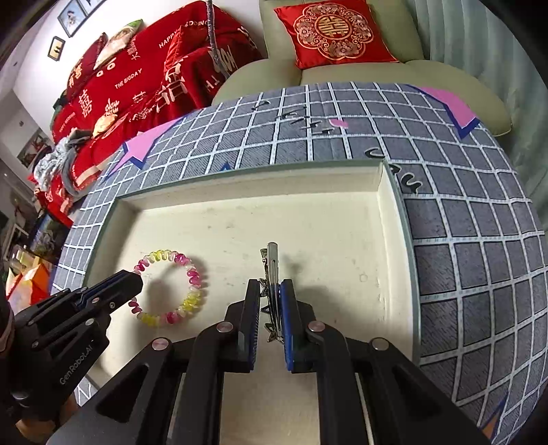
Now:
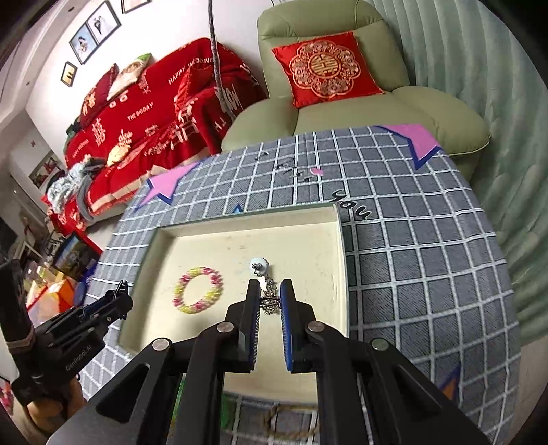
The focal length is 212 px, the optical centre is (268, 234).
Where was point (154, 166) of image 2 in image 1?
[138, 132]
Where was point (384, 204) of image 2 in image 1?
[435, 175]
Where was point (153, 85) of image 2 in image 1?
[142, 50]
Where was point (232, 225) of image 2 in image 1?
[216, 191]
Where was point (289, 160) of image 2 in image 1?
[299, 108]
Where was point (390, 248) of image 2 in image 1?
[453, 239]
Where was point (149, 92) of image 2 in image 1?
[138, 58]
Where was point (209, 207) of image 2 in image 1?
[187, 168]
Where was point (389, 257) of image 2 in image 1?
[452, 253]
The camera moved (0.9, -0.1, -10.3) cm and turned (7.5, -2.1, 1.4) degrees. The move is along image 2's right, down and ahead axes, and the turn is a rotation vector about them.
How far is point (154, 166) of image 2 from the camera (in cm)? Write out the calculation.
Same point in image 1: (138, 132)
Lens distortion: too large to triangulate
Estimated depth ≈ 97.0 cm
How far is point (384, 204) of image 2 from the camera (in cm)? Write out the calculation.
Same point in image 1: (435, 175)
Lens distortion: too large to triangulate
Estimated depth ≈ 25.4 cm
